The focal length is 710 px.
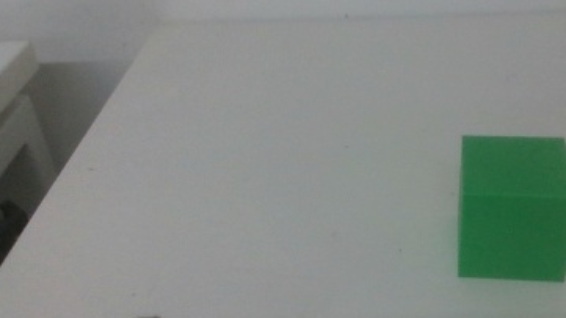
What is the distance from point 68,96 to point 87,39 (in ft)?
0.208

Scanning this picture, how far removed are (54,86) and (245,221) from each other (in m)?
0.379

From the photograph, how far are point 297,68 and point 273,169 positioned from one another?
0.491 feet

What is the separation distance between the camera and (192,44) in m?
0.629

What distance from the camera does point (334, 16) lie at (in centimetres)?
63.0

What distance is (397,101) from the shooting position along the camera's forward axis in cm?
49.2

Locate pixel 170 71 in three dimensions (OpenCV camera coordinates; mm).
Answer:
(-89, -70, 585)

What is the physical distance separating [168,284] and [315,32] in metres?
0.330

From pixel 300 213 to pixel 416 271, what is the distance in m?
0.080

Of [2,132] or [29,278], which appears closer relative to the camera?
[29,278]

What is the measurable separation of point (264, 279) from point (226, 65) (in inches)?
10.65

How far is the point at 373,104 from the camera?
0.494 metres

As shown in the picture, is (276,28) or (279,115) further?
(276,28)

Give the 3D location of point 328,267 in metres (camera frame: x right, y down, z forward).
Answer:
(0.022, 0.054, 0.350)

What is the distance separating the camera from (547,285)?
318mm

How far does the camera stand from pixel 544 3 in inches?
23.60

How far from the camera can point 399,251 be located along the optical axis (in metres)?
0.353

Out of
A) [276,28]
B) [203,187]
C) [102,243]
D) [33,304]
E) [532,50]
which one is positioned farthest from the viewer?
[276,28]

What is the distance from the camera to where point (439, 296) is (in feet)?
1.057

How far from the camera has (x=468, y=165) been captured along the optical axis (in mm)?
325

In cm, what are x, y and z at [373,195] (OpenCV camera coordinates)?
(5.1, 2.0, 39.8)

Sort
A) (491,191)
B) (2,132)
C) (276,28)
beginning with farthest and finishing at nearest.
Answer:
(276,28), (2,132), (491,191)

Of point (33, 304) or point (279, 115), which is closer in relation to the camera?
point (33, 304)
